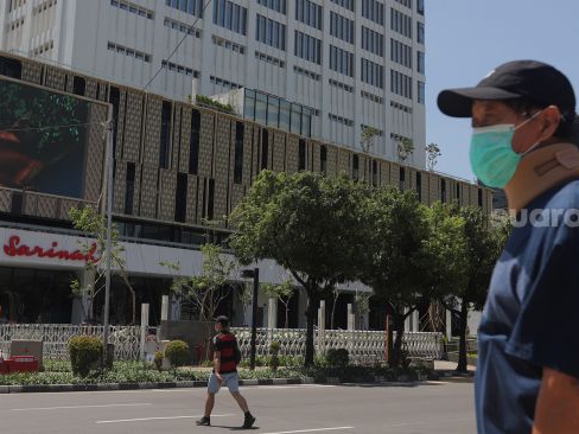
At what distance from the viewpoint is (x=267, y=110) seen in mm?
57014

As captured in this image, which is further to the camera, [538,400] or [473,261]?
[473,261]

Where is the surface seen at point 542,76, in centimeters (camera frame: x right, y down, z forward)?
(75, -42, 213)

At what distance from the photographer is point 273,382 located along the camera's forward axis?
70.7ft

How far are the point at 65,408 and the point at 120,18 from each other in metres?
45.9

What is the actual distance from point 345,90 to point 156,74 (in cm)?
2292

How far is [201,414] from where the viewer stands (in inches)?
490

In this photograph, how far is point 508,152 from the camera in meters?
2.20

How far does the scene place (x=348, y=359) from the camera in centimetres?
2647

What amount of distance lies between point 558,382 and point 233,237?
24.6 m

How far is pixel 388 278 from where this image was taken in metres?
26.0

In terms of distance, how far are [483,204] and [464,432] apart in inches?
2279

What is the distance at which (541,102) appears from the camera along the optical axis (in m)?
2.14

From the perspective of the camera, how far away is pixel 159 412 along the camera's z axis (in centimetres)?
1268

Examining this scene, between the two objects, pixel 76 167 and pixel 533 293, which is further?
pixel 76 167

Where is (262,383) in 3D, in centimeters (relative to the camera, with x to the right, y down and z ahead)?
(-79, 491, 2133)

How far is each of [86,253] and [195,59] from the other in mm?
26461

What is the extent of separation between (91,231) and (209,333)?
26.9 ft

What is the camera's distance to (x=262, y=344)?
29071 millimetres

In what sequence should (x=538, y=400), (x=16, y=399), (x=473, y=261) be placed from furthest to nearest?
(x=473, y=261) > (x=16, y=399) > (x=538, y=400)

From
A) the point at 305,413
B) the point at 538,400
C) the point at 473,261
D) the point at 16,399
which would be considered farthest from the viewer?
the point at 473,261

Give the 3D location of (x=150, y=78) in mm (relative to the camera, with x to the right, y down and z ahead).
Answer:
(-10651, -10564, 55393)

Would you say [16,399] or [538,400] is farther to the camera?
[16,399]
